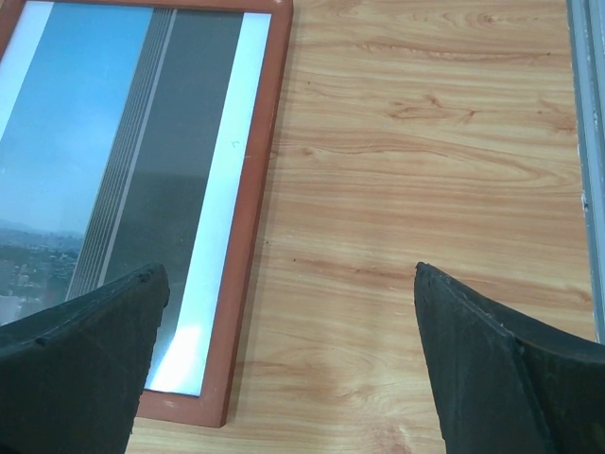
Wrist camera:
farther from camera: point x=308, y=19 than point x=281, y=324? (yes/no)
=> Yes.
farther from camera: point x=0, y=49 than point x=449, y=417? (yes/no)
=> Yes.
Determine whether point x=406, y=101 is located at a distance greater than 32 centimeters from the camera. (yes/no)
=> Yes.
